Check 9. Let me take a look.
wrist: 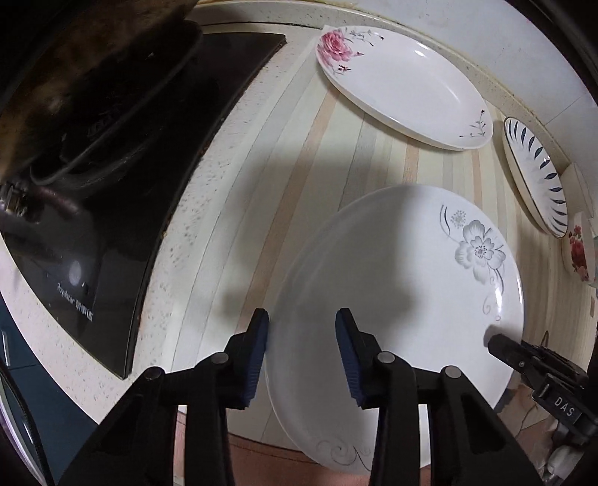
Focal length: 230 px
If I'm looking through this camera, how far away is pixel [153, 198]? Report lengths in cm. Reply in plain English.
Maybe 15.7 cm.

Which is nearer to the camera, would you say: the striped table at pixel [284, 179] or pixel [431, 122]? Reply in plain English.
The nearer one is the striped table at pixel [284, 179].

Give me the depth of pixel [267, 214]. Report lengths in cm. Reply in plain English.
16.4 cm or so.

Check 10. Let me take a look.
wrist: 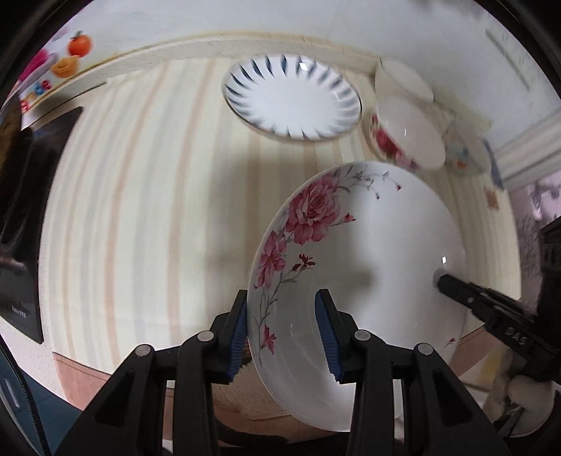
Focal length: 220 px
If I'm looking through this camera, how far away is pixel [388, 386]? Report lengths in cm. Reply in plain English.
Estimated at 4.8 cm.

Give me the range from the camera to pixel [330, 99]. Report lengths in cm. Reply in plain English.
Somewhere near 28.2 cm.

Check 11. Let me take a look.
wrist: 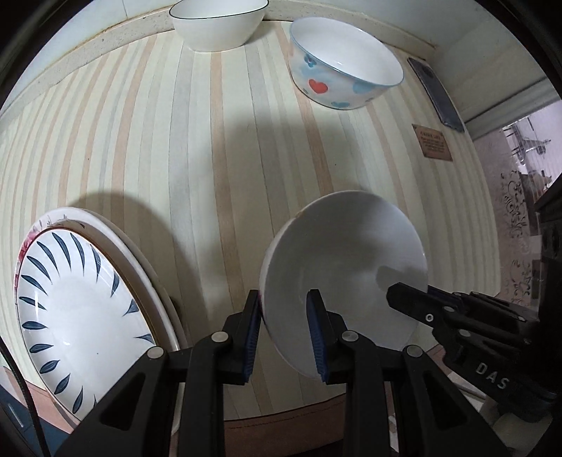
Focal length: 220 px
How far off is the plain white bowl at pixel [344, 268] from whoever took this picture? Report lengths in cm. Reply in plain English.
Close to 16.1 cm.

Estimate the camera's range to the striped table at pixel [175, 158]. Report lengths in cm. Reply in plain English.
15.6 cm from the camera.

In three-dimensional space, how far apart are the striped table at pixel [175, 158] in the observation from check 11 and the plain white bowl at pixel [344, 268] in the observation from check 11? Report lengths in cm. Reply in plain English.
Roughly 16.5 cm.

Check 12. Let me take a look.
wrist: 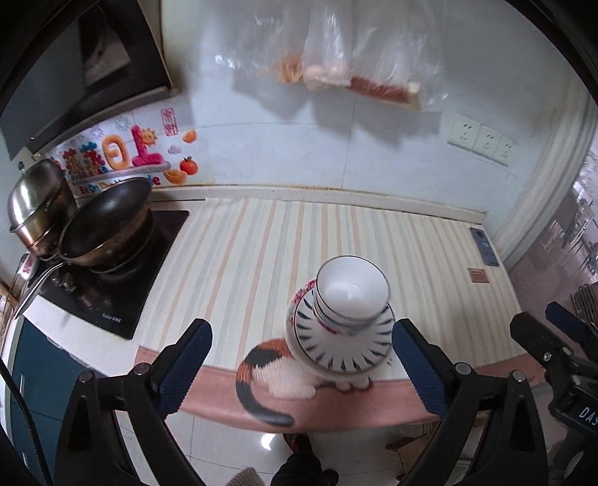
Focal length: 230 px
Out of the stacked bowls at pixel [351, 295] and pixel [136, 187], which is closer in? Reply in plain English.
The stacked bowls at pixel [351, 295], it seems.

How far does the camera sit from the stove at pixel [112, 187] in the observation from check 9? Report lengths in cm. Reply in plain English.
The stove at pixel [112, 187] in the observation from check 9 sits about 15.6 cm away.

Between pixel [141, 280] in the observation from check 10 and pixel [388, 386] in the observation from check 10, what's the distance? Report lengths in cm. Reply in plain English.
Around 23.1 cm.

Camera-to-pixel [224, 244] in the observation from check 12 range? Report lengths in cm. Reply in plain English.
About 54.1 cm from the camera.

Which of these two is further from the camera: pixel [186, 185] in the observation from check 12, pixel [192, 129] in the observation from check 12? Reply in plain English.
Pixel [186, 185] in the observation from check 12 is deeper.

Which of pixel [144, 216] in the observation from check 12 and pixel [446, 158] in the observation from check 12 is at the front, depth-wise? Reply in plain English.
The nearer one is pixel [144, 216] in the observation from check 12.

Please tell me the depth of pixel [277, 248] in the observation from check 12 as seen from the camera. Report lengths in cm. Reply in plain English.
It's about 53.7 cm away.

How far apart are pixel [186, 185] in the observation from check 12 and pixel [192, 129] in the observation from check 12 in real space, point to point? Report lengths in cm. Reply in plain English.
They're about 19.6 cm apart.

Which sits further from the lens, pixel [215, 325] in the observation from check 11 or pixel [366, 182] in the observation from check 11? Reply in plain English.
Probably pixel [366, 182] in the observation from check 11.

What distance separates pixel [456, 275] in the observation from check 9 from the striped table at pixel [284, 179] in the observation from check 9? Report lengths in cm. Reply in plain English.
About 16.3 cm, straight-line.

